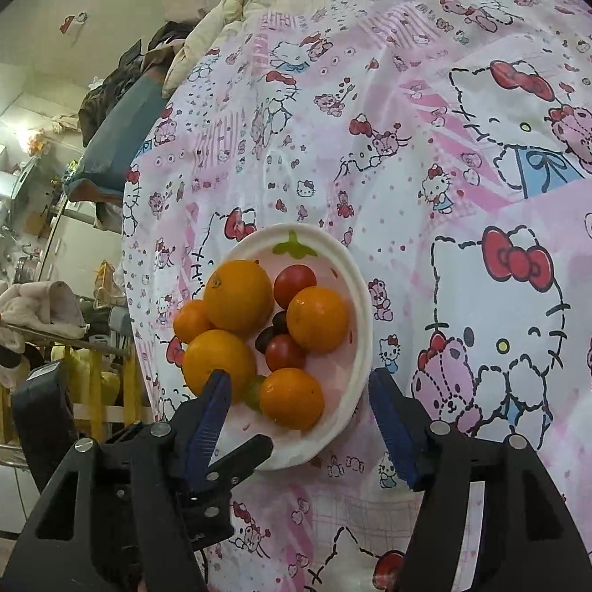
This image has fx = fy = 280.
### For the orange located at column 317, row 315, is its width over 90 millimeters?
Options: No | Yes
No

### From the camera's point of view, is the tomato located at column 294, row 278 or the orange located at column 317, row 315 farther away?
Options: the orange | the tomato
the tomato

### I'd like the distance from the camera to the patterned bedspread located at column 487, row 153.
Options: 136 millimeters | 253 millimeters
136 millimeters

